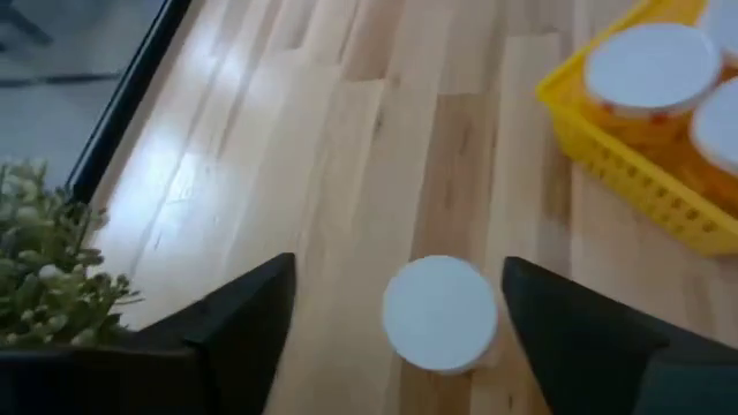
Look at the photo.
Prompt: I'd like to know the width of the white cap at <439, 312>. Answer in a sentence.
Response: The white cap at <439, 312> measures 0.044 m across.

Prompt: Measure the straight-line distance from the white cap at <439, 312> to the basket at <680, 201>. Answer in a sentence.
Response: The white cap at <439, 312> and the basket at <680, 201> sit about 0.111 m from each other.

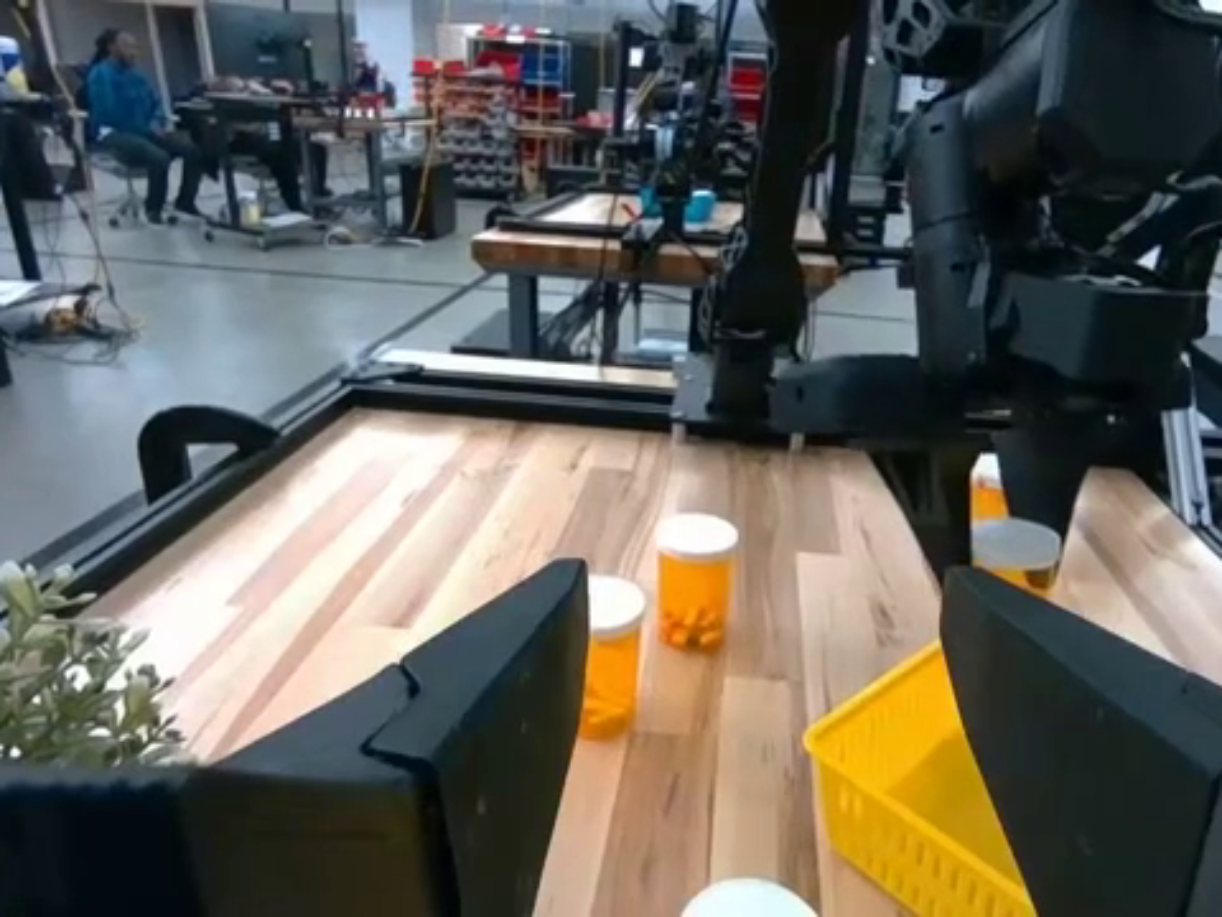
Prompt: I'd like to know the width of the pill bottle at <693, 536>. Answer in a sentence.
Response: The pill bottle at <693, 536> measures 0.041 m across.

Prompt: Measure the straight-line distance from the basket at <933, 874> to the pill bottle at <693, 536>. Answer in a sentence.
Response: The basket at <933, 874> and the pill bottle at <693, 536> sit about 0.209 m from each other.

